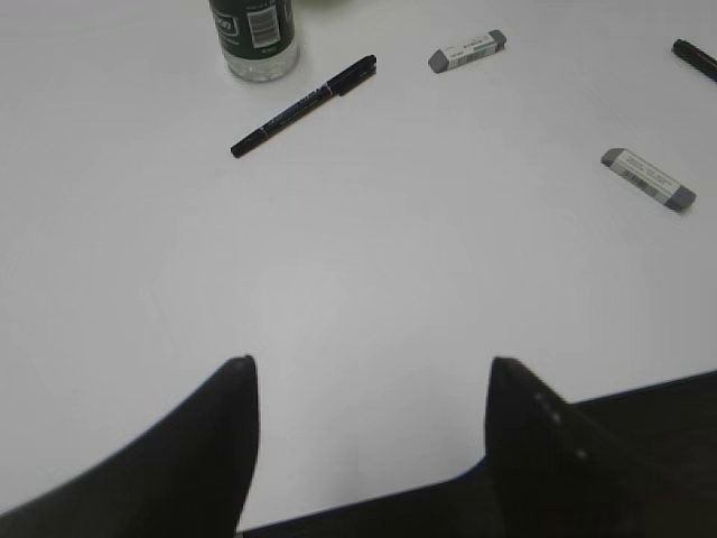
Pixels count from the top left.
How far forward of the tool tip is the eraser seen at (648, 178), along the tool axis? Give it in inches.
Estimated 11.2 inches.
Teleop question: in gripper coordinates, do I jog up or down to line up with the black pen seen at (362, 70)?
Shift up.
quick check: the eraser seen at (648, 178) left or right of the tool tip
My answer: right.
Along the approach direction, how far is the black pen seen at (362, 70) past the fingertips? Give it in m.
0.362 metres in the pointing direction.
